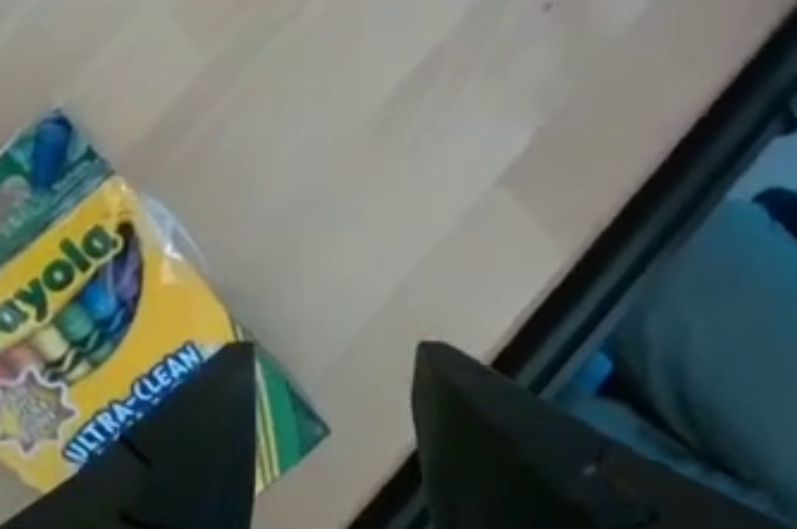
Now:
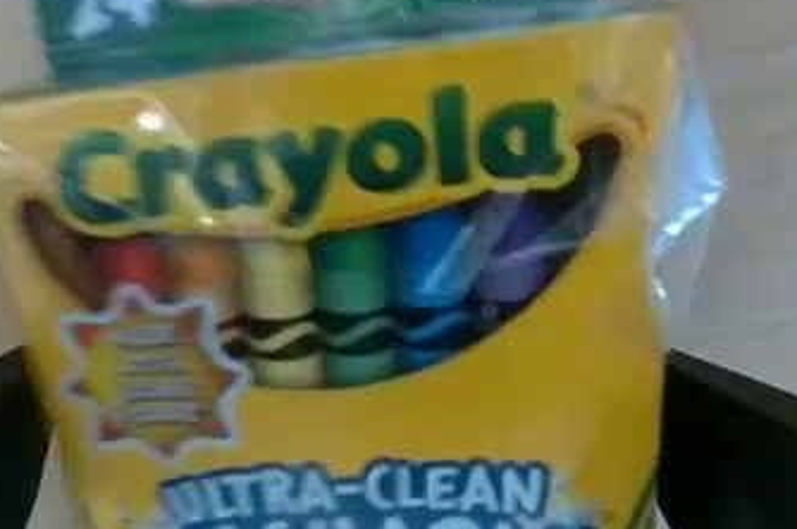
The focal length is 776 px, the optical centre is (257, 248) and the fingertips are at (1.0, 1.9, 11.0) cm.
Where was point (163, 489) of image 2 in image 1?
[65, 454]
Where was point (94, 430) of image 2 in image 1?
[21, 449]
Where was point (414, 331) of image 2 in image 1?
[110, 327]
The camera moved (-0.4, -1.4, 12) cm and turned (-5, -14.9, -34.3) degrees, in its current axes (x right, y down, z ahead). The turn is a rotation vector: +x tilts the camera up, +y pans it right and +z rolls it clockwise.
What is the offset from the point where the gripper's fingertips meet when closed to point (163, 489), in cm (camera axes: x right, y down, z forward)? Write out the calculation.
Same point in image 1: (65, 454)
Lens distortion: small
With the camera's turn undone = (65, 454) rotated by (5, 14.9, 34.3) degrees = (202, 301)
Parallax in y = 301 - 489 = -188 px
Pixels from centre = 301 - 248 = 53 px
Depth = (focal length * move down - pixels from centre * move ahead) / parallax = (776 * (-1.4) - 53 * 12) / (-188) = (-1086.4 - 636) / (-188) = -1722.4 / (-188) = 9.2 cm
Right of the camera = (x - centre x) * depth / focal length = (163 - 257) * 9.2 / 776 = -1.1 cm
Down from the camera = (y - centre y) * depth / focal length = (489 - 248) * 9.2 / 776 = 2.9 cm
From the fingertips = (right, down, depth) - fingertips = (-1.1, 2.9, 9.2) - (1.0, 1.9, 11.0) = (-2.1, 1.0, -1.8) cm
Would closing now pinch that exact spot? maybe
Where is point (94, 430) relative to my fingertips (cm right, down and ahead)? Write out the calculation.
Same point in image 1: (21, 449)
Lens distortion: small
With the camera's turn undone = (21, 449) rotated by (5, 14.9, 34.3) degrees = (173, 273)
Parallax in y = 273 - 430 = -157 px
Pixels from centre = 273 - 248 = 25 px
Depth = (focal length * move down - pixels from centre * move ahead) / parallax = (776 * (-1.4) - 25 * 12) / (-157) = (-1086.4 - 300) / (-157) = -1386.4 / (-157) = 8.8 cm
Right of the camera = (x - centre x) * depth / focal length = (94 - 257) * 8.8 / 776 = -1.8 cm
Down from the camera = (y - centre y) * depth / focal length = (430 - 248) * 8.8 / 776 = 2.1 cm
From the fingertips = (right, down, depth) - fingertips = (-1.8, 2.1, 8.8) - (1.0, 1.9, 11.0) = (-2.8, 0.2, -2.2) cm
Would closing now pinch that exact spot? maybe
